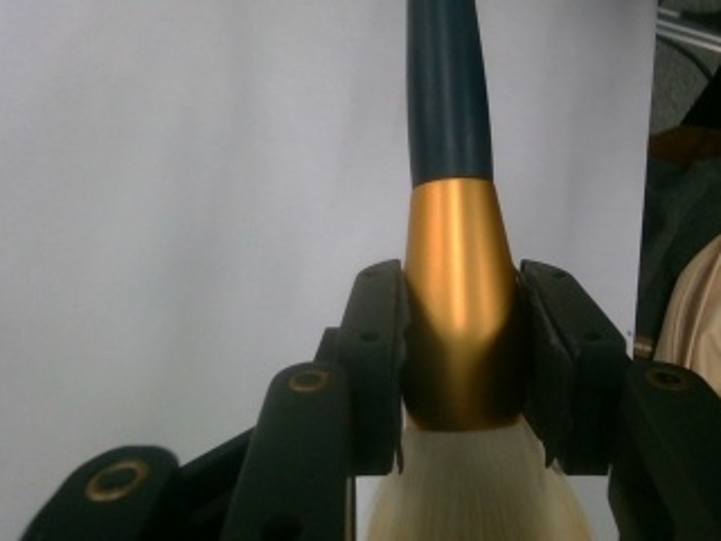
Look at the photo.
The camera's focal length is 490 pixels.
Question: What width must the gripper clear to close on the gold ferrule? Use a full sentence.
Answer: Edge to edge, the gold ferrule spans 18mm.

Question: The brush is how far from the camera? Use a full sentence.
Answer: From the lens, the brush is about 74mm away.

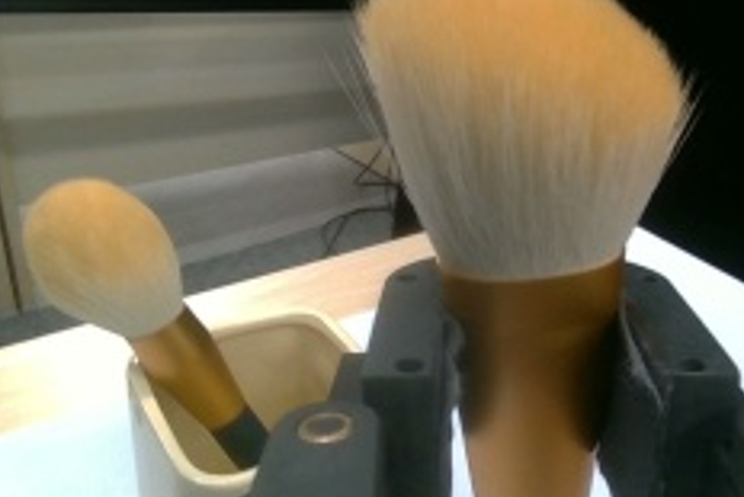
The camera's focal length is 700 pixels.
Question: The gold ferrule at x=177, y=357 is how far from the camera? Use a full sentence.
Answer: From the lens, the gold ferrule at x=177, y=357 is about 236mm away.

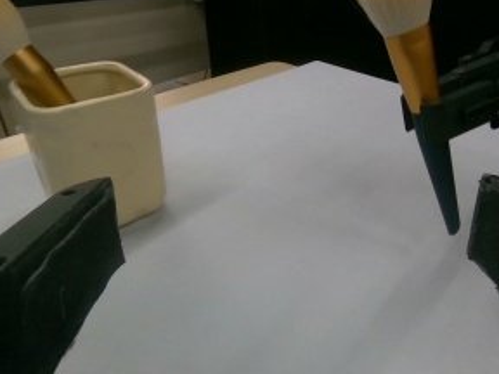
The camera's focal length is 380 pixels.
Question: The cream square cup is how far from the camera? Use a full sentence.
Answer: From the lens, the cream square cup is about 242mm away.

